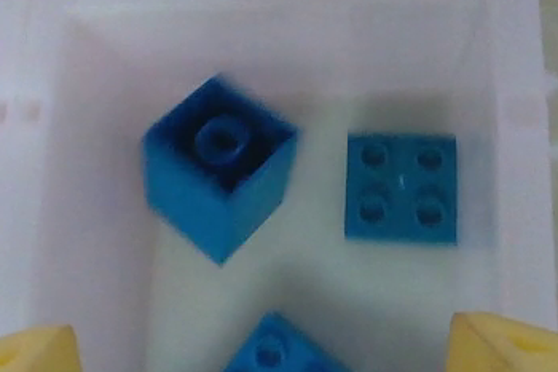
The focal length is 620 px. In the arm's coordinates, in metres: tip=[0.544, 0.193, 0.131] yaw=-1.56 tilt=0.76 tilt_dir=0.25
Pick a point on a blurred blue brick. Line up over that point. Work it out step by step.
Blurred blue brick: at (220, 162)
Where the gripper would land: (339, 321)
Error right in the image ≈ -0.024 m
Error up in the image ≈ 0.042 m
Image right, in the arm's axes = (cos(yaw), sin(yaw)) = (cos(-1.56), sin(-1.56)) = (0.011, -1.000)
Image up, in the arm's axes = (-sin(yaw), cos(yaw)) = (1.000, 0.011)
Move = error right * image right + error up * image up = -0.024 * (0.011, -1.000) + 0.042 * (1.000, 0.011) = (0.042, 0.024) m
New position = tip + move = (0.544, 0.193) + (0.042, 0.024) = (0.586, 0.217) m
Length of the move = sqrt(0.042^2 + 0.024^2) = 0.048 m
Lined up already (within 0.02 m)? 0.048 >= 0.02, so no
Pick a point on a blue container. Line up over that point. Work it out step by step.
Blue container: at (276, 0)
Where the gripper would land: (339, 321)
Error right in the image ≈ -0.002 m
Error up in the image ≈ 0.073 m
Image right, in the arm's axes = (cos(yaw), sin(yaw)) = (cos(-1.56), sin(-1.56)) = (0.011, -1.000)
Image up, in the arm's axes = (-sin(yaw), cos(yaw)) = (1.000, 0.011)
Move = error right * image right + error up * image up = -0.002 * (0.011, -1.000) + 0.073 * (1.000, 0.011) = (0.073, 0.003) m
New position = tip + move = (0.544, 0.193) + (0.073, 0.003) = (0.617, 0.196) m
Length of the move = sqrt(0.073^2 + 0.003^2) = 0.073 m
Lined up already (within 0.02 m)? 0.073 >= 0.02, so no
